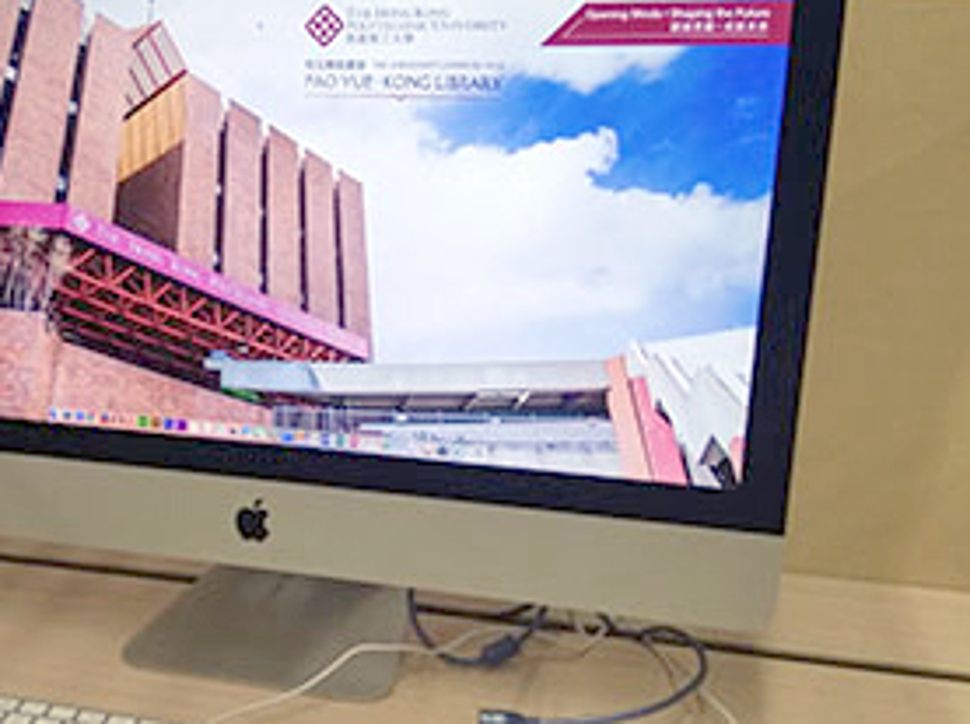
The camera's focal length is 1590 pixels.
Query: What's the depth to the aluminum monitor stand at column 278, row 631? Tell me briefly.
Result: Maybe 1073 mm.
